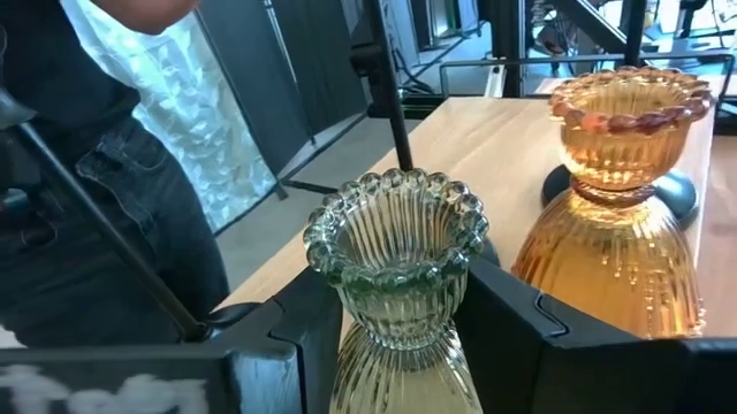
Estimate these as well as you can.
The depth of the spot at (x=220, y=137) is 214.0 cm.
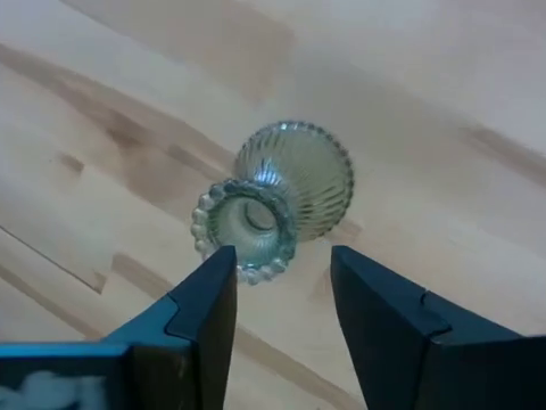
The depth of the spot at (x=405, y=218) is 20.3 cm.
